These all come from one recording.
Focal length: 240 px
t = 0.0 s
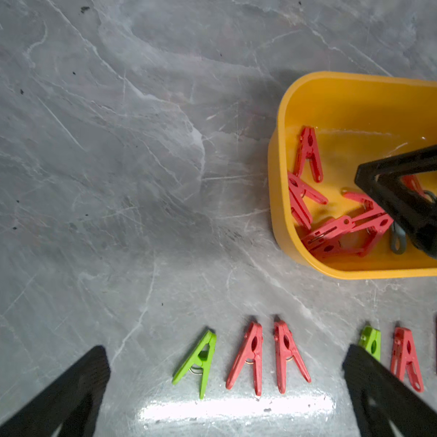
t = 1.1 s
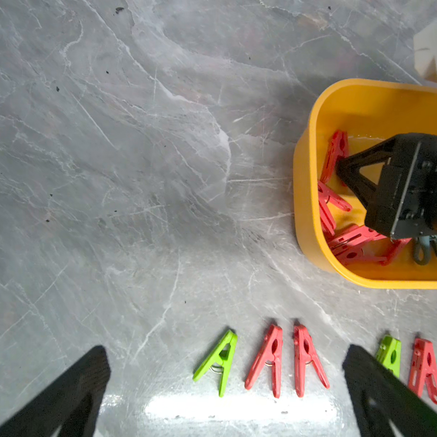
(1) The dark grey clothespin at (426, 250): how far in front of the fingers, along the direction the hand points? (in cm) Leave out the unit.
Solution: 14.4
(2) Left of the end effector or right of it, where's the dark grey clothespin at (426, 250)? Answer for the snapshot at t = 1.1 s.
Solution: right
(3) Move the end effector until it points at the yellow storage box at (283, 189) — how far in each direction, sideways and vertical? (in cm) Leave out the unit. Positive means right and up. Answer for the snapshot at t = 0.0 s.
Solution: 3.9, 2.4
